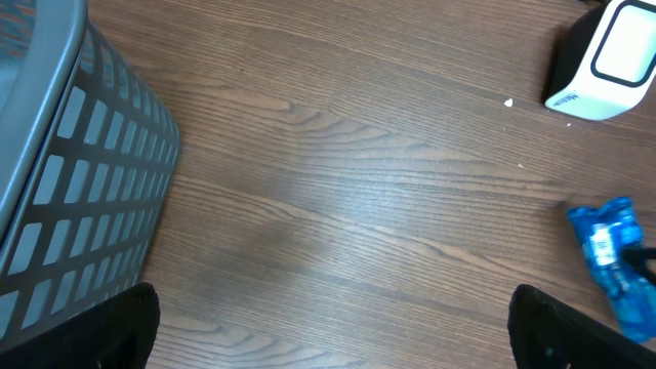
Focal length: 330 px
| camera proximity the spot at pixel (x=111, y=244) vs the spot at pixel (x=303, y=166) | spot at pixel (x=111, y=244) |
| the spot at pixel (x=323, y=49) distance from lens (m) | 0.42 |
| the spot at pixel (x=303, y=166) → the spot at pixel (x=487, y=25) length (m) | 0.31 |
